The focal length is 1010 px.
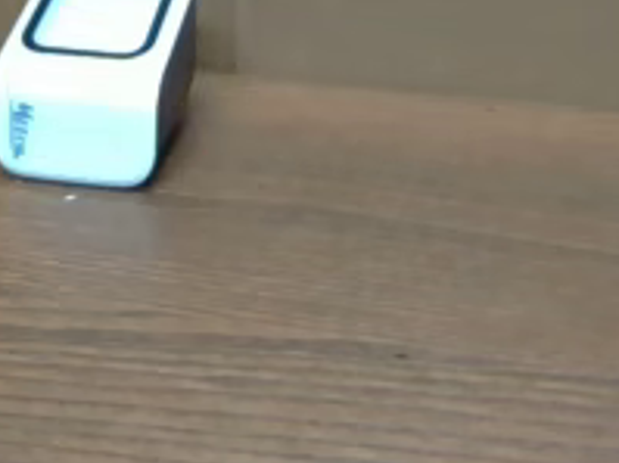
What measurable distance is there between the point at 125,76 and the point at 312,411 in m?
0.204

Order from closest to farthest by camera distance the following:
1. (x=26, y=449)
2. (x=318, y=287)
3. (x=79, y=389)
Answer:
(x=26, y=449) → (x=79, y=389) → (x=318, y=287)

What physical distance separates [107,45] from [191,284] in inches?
5.68

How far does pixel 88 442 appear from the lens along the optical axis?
1.195 ft

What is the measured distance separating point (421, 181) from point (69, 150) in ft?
0.601

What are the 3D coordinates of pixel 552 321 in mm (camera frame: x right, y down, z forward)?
(101, 36, 436)

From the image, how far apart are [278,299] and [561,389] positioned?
0.121 metres

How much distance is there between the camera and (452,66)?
2.048 feet

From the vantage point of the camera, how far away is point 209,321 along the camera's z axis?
0.427 metres

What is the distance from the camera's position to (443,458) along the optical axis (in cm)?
36.7

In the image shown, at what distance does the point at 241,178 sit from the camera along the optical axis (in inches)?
20.98

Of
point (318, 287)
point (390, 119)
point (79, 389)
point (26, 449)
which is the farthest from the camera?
point (390, 119)

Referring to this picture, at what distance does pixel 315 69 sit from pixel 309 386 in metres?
0.295

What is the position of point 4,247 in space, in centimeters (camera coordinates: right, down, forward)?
(-14.3, 0.7, 46.9)

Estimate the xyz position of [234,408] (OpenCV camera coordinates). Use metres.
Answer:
(-0.028, 0.065, 0.383)

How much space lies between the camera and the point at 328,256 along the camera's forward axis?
0.472 metres

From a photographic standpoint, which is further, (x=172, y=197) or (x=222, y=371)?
(x=172, y=197)

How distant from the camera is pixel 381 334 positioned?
42.3 cm

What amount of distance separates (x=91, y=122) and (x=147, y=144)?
0.030 metres

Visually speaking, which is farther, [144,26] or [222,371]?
[144,26]

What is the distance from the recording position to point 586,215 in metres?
0.510

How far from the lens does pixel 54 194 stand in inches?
20.08
